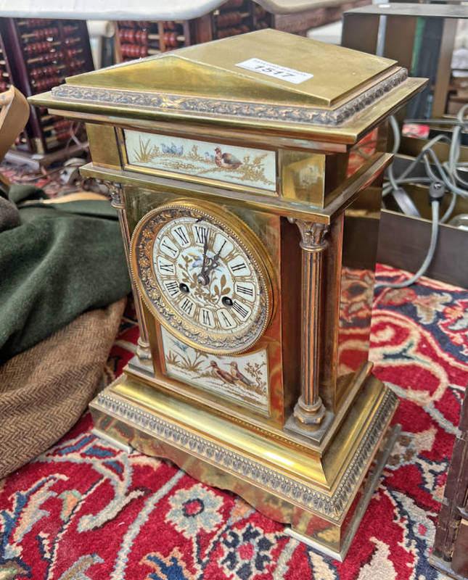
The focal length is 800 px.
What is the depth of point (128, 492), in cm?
70.1
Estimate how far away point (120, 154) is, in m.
0.61
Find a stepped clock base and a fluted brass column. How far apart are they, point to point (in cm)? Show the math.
Stepped clock base: pixel (264, 456), depth ≈ 65.7 cm
Fluted brass column: pixel (310, 322), depth ≈ 59.7 cm
Offset in the image plane ≈ 11.7 cm
Depth offset = 65.7 - 59.7 = 6.0 cm
Straight-line distance = √(offset in the image plane² + depth offset²) = √(11.7² + 6.0²) = 13.1 cm
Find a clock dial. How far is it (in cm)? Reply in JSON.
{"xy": [202, 275], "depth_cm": 62.0}
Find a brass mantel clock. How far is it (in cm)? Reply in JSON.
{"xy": [252, 265], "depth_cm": 59.0}
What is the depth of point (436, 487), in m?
0.69
